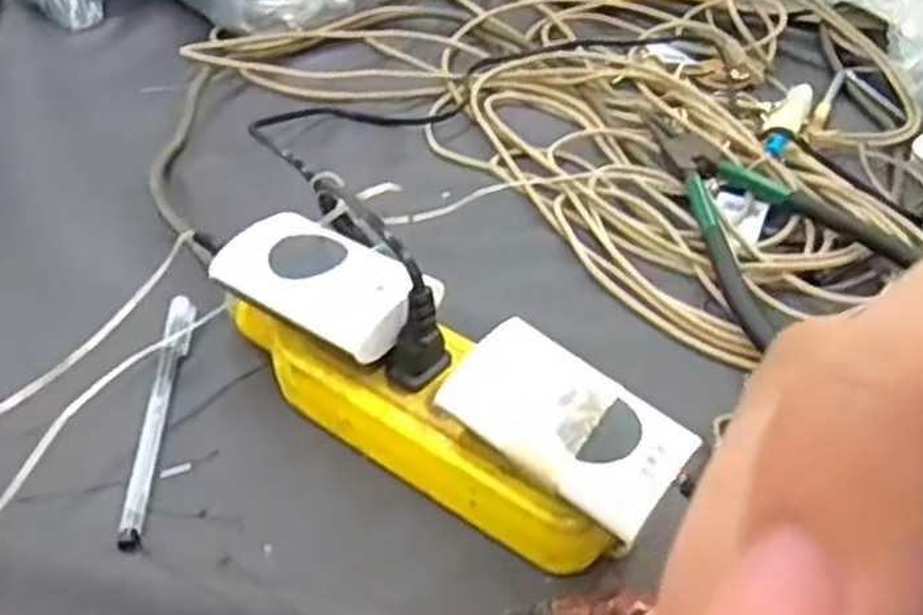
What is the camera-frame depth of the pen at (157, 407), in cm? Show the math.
Edges: (186, 297), (126, 550)
True size across the line of sight ≈ 11.4 cm
Size in pixels = √((186 - 126)² + (550 - 297)²) = 260 px
Focal length ≈ 960 px
Distance from the camera = focal length · true size / size in pixels = 960 · 11.4 / 260 = 42.1 cm
